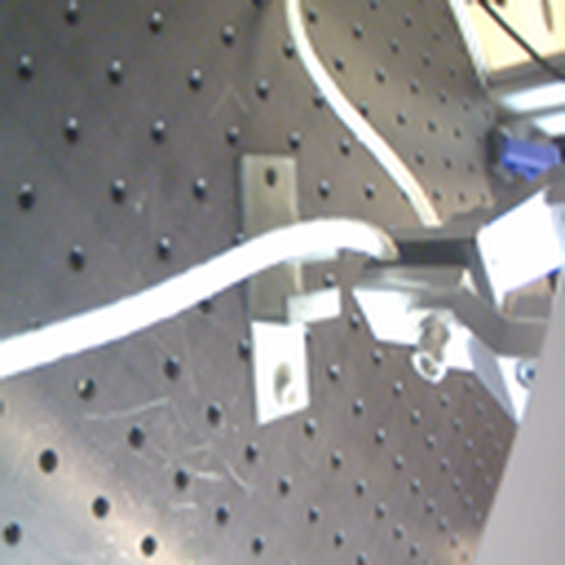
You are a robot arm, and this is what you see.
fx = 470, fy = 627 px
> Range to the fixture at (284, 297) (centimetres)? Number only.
18.0
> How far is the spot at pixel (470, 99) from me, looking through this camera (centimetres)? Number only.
32.6
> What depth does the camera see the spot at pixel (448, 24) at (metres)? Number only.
0.311
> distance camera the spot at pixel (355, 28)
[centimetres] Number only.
24.8
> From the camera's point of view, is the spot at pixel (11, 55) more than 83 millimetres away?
yes
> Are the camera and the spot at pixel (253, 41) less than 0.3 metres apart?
yes
